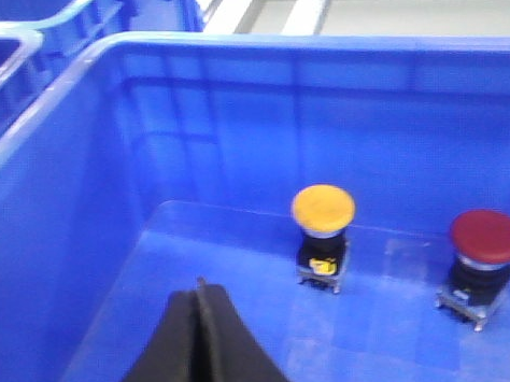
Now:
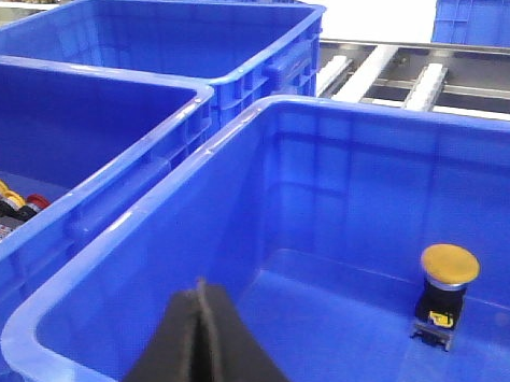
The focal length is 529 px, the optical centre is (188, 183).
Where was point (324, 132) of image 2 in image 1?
[175, 73]
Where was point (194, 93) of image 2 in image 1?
[17, 44]
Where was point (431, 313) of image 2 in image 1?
[313, 261]
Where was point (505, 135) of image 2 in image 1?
[366, 53]
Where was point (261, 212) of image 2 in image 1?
[129, 171]
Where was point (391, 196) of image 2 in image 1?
[261, 134]
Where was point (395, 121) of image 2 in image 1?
[245, 52]
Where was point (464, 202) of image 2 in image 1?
[336, 132]
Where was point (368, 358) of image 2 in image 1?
[255, 317]
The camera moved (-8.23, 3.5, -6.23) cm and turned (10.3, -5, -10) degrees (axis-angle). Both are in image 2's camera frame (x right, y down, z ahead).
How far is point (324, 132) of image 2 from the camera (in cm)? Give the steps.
Match in image 1: (175, 73)
Lens distortion: small
Corrected for the turn = (175, 73) rotated by (-10.3, 5, 10) degrees = (232, 172)
Parallax in x = 232 - 324 = -92 px
Pixels from centre = 232 - 188 = 44 px
Depth = (focal length * move right - pixels from centre * move ahead) / parallax = (529 * (-8.23) - 44 * (-6.23)) / (-92) = (-4353.67 - (-274.12)) / (-92) = -4079.55 / (-92) = 44.3 cm
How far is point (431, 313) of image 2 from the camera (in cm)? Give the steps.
Match in image 1: (313, 261)
Lens distortion: small
Corrected for the turn = (313, 261) rotated by (-10.3, 5, 10) degrees = (345, 392)
Parallax in x = 345 - 431 = -86 px
Pixels from centre = 345 - 188 = 157 px
Depth = (focal length * move right - pixels from centre * move ahead) / parallax = (529 * (-8.23) - 157 * (-6.23)) / (-86) = (-4353.67 - (-978.11)) / (-86) = -3375.56 / (-86) = 39.3 cm
